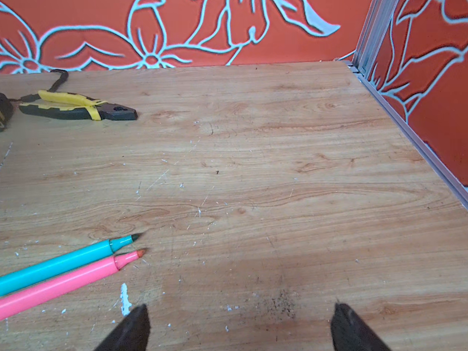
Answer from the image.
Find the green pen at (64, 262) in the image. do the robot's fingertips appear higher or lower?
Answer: lower
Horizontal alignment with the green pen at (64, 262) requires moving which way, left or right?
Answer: left
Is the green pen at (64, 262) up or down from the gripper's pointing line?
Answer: down
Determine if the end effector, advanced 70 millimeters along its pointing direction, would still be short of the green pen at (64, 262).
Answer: yes
